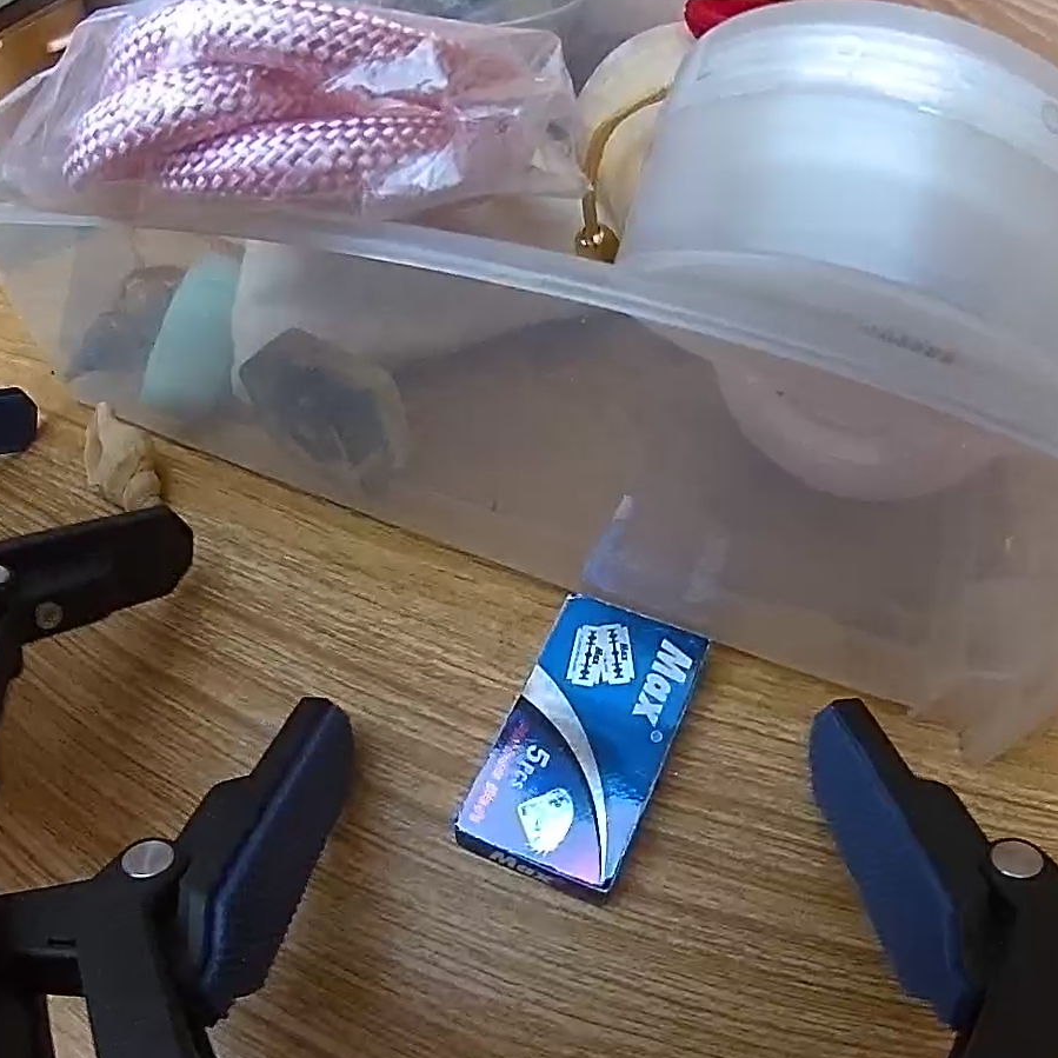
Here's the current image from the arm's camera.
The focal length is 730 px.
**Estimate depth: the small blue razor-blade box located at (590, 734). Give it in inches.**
4.6 in

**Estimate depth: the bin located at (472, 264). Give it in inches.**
3.1 in

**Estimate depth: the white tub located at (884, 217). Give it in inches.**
2.4 in

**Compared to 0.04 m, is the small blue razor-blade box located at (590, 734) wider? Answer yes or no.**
No

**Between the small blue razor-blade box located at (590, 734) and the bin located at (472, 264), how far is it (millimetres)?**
75 mm

